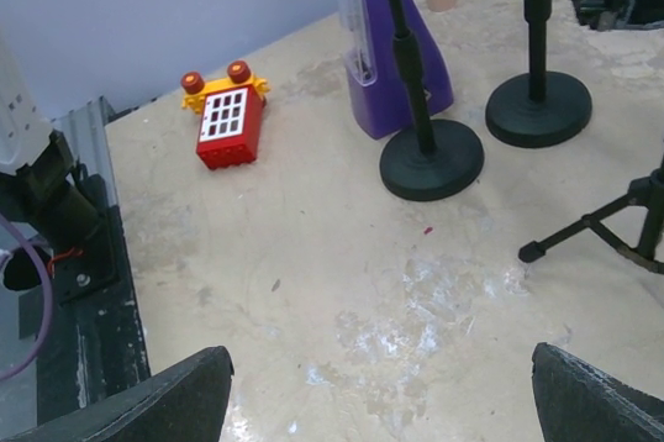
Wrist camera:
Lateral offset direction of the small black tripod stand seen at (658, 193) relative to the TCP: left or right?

right

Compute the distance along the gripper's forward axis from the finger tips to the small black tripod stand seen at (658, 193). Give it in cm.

21.8 cm

